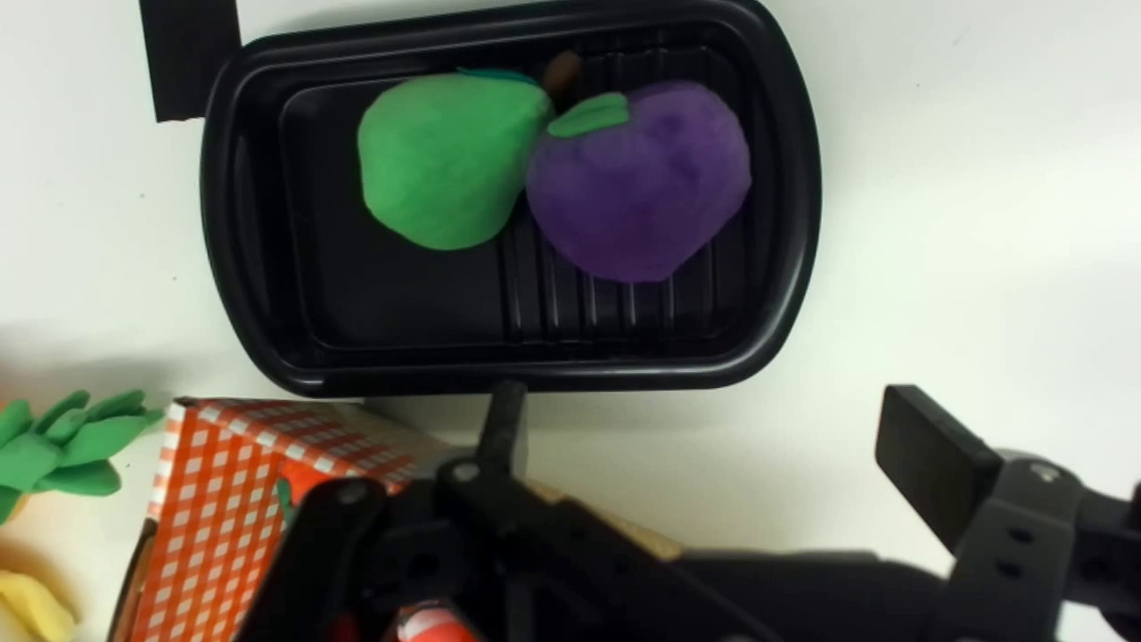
In terms of distance to the camera, which is greater: the black tray at (370, 315) or the grape plush toy at (639, 176)? Tell me briefly.
=> Probably the black tray.
